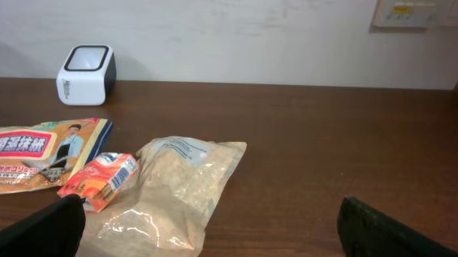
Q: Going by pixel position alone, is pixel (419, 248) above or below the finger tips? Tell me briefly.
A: In the photo, pixel (419, 248) is below the finger tips.
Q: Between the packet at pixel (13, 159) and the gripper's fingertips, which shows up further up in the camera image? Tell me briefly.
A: The packet at pixel (13, 159) is further up in the camera image.
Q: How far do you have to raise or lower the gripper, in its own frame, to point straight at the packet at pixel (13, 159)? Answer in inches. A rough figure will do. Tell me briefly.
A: The gripper should go 5 in down.
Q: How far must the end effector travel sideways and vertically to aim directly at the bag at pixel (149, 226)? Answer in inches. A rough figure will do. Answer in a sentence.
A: 2 in to the left and 5 in down should do it.
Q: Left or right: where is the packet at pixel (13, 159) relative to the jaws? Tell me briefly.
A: Left.
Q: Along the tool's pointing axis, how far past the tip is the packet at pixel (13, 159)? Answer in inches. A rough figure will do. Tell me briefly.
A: About 8 in, forward only.
